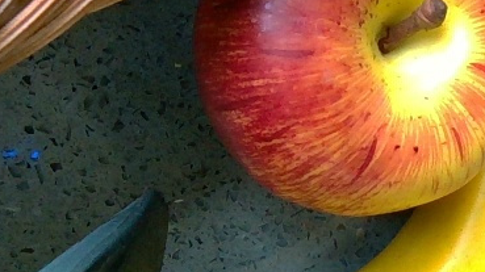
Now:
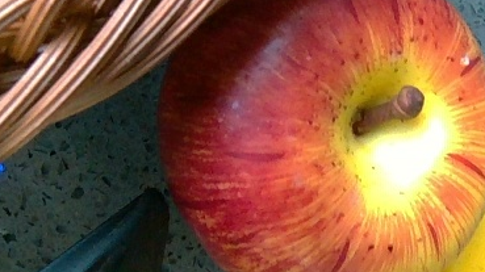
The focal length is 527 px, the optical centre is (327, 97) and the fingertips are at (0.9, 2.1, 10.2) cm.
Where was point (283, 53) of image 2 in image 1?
out of view
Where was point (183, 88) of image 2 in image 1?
out of view
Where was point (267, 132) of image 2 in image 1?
[298, 30]
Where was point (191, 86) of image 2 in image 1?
out of view
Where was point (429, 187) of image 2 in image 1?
[452, 93]
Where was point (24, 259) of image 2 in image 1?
[69, 187]
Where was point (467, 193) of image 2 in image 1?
out of view
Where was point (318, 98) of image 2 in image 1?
[346, 1]
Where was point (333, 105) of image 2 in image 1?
[359, 10]
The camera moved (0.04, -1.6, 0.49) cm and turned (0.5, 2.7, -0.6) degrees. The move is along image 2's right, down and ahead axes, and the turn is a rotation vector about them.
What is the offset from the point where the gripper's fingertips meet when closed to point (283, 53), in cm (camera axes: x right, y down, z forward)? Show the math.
In image 1: out of view, so can't triangulate
Depth ~ 8.7 cm
Right of the camera = (x - centre x) * depth / focal length = (283 - 327) * 8.7 / 527 = -0.7 cm
Down from the camera = (y - centre y) * depth / focal length = (53 - 97) * 8.7 / 527 = -0.7 cm
From the fingertips = (right, down, depth) - fingertips = (-0.7, -0.7, 8.7) - (0.9, 2.1, 10.2) = (-1.6, -2.8, -1.5) cm
Would the fingertips close on that exact spot? no
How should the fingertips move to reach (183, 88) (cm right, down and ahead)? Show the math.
In image 1: out of view, so can't triangulate
Depth ~ 9.1 cm
Right of the camera = (x - centre x) * depth / focal length = (183 - 327) * 9.1 / 527 = -2.5 cm
Down from the camera = (y - centre y) * depth / focal length = (88 - 97) * 9.1 / 527 = -0.2 cm
From the fingertips = (right, down, depth) - fingertips = (-2.5, -0.2, 9.1) - (0.9, 2.1, 10.2) = (-3.4, -2.3, -1.1) cm
Would the fingertips close on that exact spot? no
